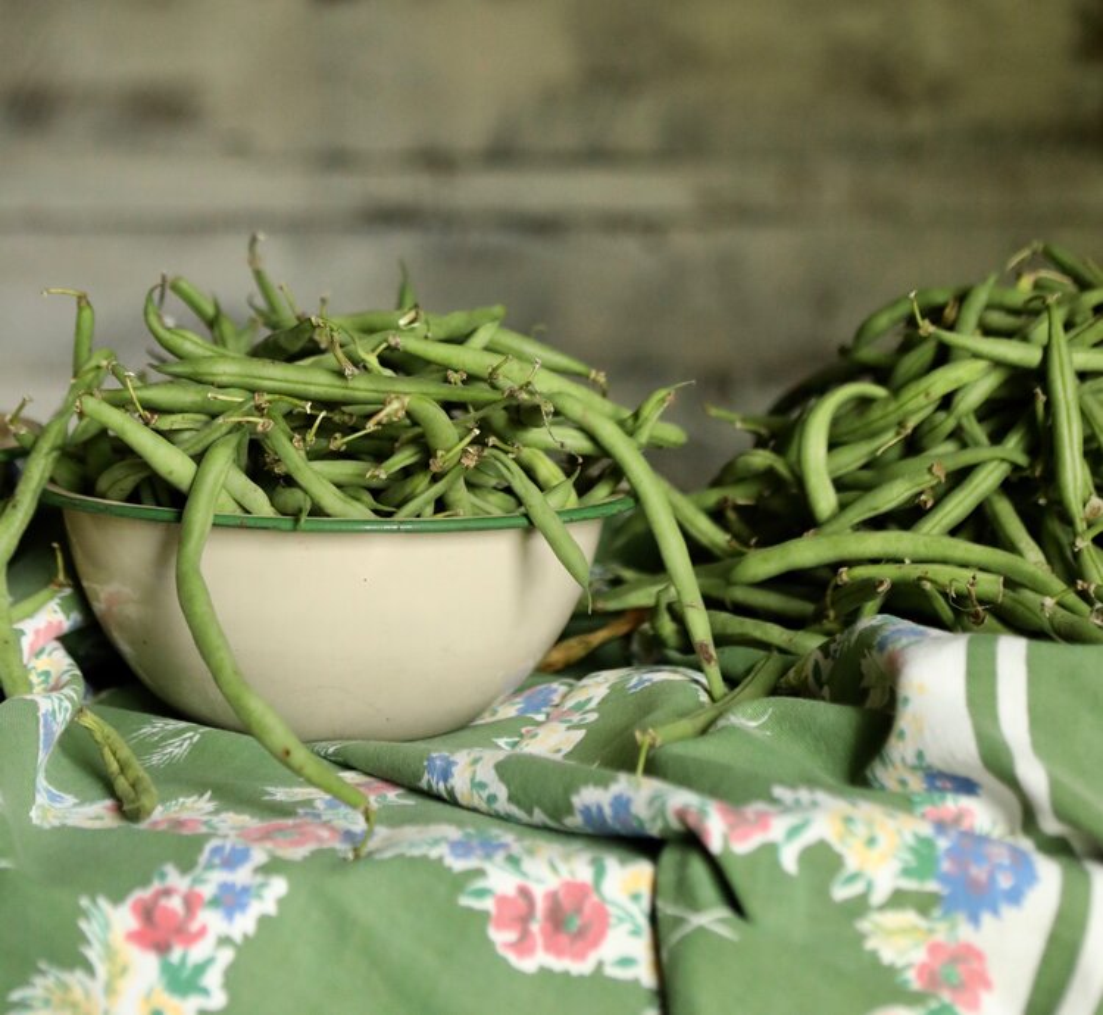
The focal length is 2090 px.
Input: Depth reading at the green bean seen at (221, 646)?
Output: I'd say 29 inches.
Input: Depth reading at the bowl rim seen at (328, 522)?
Output: I'd say 30 inches.
Input: What's the biggest dimension of the bowl rim seen at (328, 522)?
Output: 9 inches, roughly.
